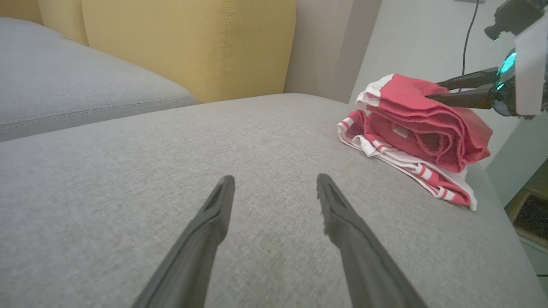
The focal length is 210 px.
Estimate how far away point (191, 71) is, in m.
0.577
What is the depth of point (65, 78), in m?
0.394
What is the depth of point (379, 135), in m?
0.253
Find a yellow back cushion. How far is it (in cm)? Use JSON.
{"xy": [193, 42], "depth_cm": 54.4}
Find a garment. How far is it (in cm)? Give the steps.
Position in the image: (411, 124)
Edges: (365, 90), (489, 152)
Span in pixels = √((489 - 365)² + (152 - 90)²) = 139 px
Actual span ≈ 14.2 cm
Depth = focal length × actual span / span in pixels = 210 × 14.2 / 139 = 21.5 cm
